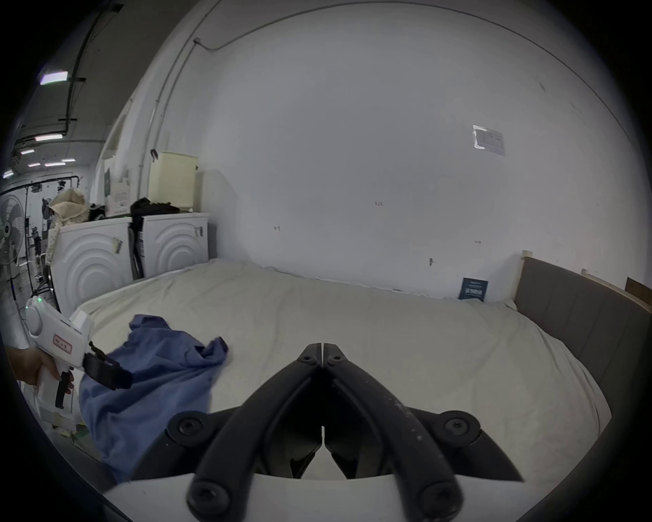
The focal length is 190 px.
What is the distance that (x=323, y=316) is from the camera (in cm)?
66.6

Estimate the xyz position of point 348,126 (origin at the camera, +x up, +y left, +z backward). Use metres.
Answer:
(0.827, -0.137, -0.993)

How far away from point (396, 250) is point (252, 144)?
1281 mm

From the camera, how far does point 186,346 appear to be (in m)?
0.37

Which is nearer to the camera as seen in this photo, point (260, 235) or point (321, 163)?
point (321, 163)

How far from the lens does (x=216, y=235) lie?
4.899 feet

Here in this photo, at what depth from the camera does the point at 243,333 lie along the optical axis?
506 millimetres

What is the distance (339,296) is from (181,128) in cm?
255.2

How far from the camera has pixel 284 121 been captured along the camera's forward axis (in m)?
1.11

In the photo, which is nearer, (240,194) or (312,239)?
(312,239)

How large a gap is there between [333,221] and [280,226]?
37.5cm

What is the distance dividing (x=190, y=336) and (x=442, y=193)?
1.27 m

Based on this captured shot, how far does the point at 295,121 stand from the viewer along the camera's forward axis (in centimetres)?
108.7

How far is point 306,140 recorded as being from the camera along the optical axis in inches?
43.12

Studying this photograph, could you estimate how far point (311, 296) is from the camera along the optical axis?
0.84 metres

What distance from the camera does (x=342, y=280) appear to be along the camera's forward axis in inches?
46.43

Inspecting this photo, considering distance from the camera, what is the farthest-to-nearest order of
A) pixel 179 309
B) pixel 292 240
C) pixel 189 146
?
pixel 189 146
pixel 292 240
pixel 179 309

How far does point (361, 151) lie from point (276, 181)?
0.59 m

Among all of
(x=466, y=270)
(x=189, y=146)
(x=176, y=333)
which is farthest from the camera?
(x=189, y=146)

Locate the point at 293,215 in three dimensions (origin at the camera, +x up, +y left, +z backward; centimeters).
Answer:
(29.5, 21.2, -121.5)

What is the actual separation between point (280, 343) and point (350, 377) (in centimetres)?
46.9

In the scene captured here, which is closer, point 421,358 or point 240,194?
point 421,358

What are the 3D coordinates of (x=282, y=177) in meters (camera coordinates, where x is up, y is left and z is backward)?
(0.560, 0.292, -1.195)
